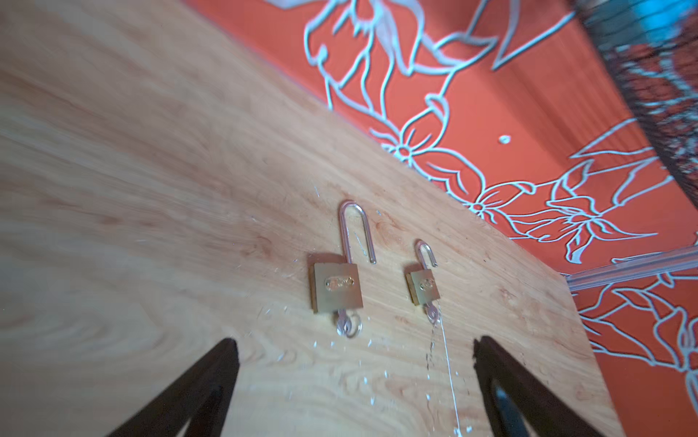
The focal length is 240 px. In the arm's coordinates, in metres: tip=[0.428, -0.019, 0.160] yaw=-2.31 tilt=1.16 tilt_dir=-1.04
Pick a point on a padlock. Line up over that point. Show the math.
Padlock: at (420, 279)
Spot straight below the gripper: (249, 371)
Error right in the image ≈ 0.196 m
Error up in the image ≈ 0.101 m
Image right, in the arm's axes = (cos(yaw), sin(yaw)) = (cos(-2.31), sin(-2.31)) = (-0.674, -0.739)
Image up, in the arm's axes = (-sin(yaw), cos(yaw)) = (0.739, -0.674)
Move = error right * image right + error up * image up = 0.196 * (-0.674, -0.739) + 0.101 * (0.739, -0.674) = (-0.057, -0.213) m
Goal = tip + move = (0.428, -0.019) + (-0.057, -0.213) = (0.371, -0.232) m
Distance to move = sqrt((-0.057)^2 + (-0.213)^2) = 0.220 m
Lined up already (within 0.02 m)? 0.220 >= 0.02, so no
